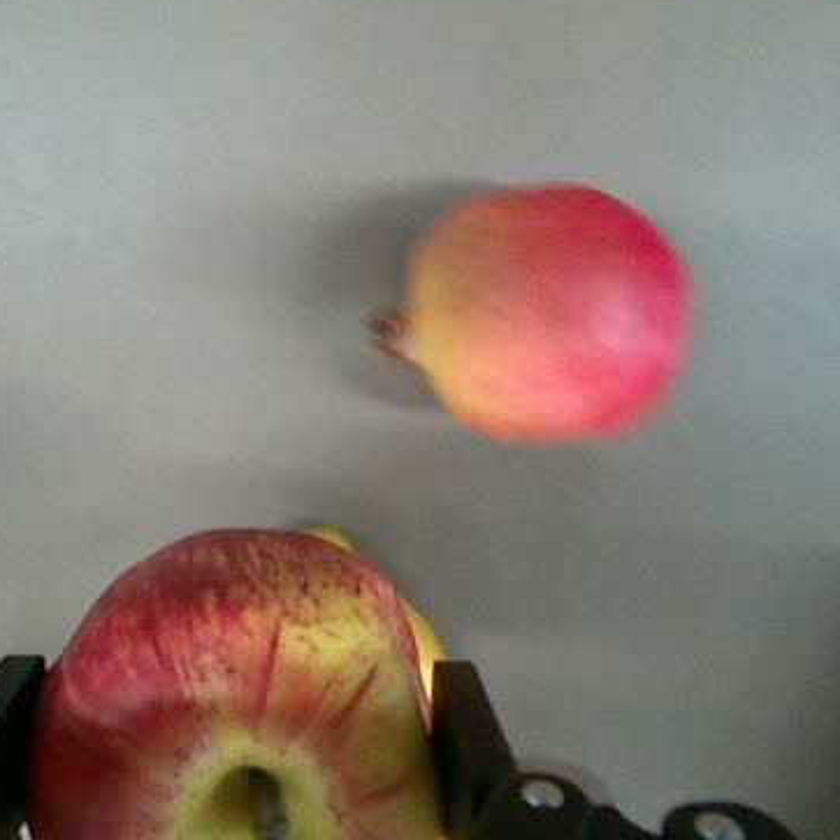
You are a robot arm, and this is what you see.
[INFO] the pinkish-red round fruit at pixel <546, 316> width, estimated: 78 millimetres
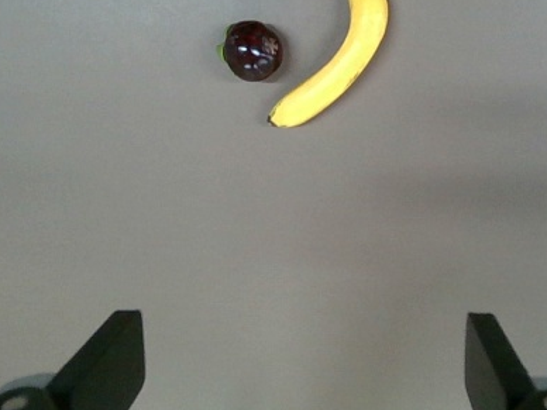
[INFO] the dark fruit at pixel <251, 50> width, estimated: 61 millimetres
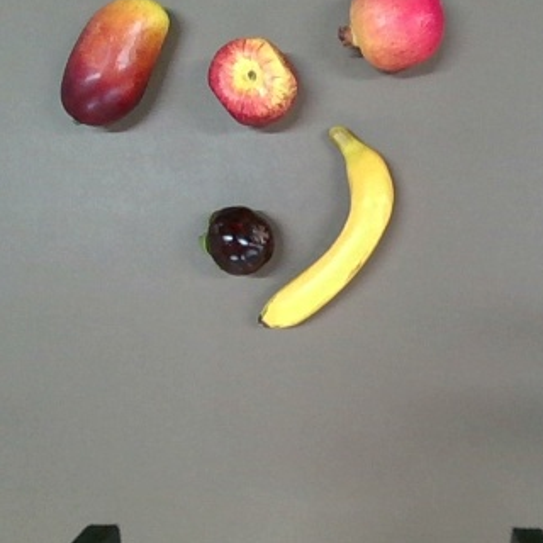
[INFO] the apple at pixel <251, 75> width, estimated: 72 millimetres
